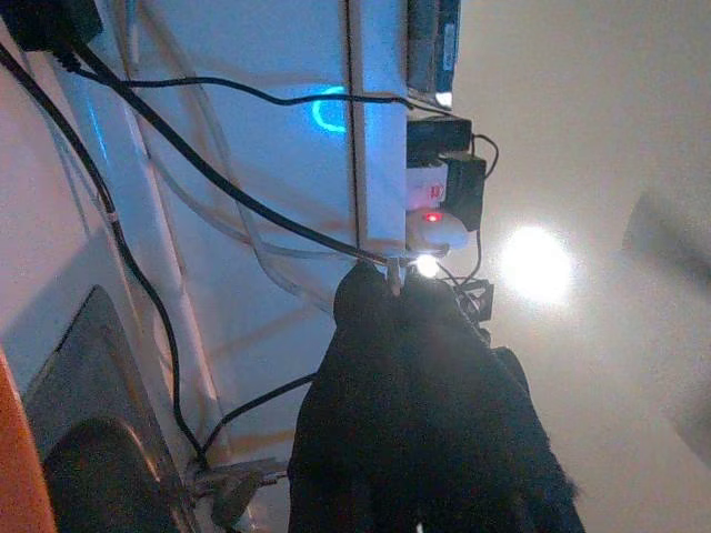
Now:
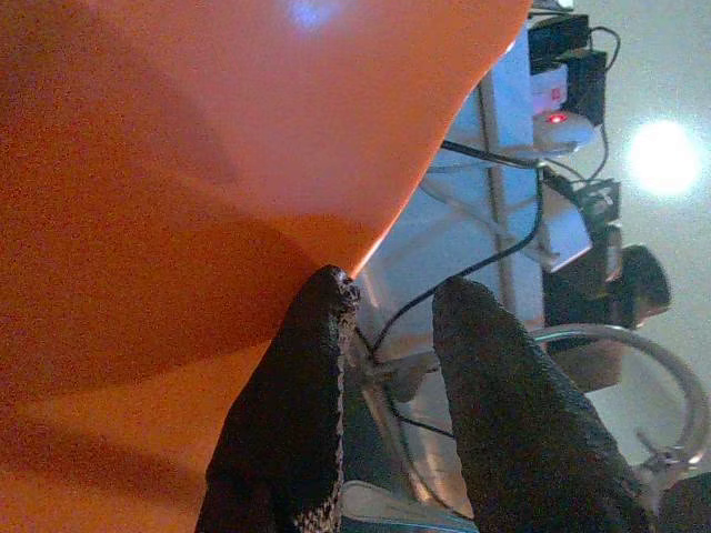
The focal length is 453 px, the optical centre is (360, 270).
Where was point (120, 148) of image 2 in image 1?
out of view
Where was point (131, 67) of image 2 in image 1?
out of view
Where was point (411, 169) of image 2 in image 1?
out of view
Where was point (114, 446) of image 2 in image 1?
out of view
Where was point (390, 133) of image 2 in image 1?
out of view
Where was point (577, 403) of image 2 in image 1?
on the gripper
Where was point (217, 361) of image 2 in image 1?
out of view
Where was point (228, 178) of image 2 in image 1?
out of view
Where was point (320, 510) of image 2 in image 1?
out of view
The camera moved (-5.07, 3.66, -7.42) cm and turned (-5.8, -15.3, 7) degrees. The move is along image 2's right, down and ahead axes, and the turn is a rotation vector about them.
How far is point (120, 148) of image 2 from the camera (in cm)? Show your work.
Match in image 1: out of view, so can't triangulate
Depth ≈ 7.8 cm
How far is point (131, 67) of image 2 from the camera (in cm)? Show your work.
Match in image 1: out of view, so can't triangulate
Depth ≈ 7.7 cm
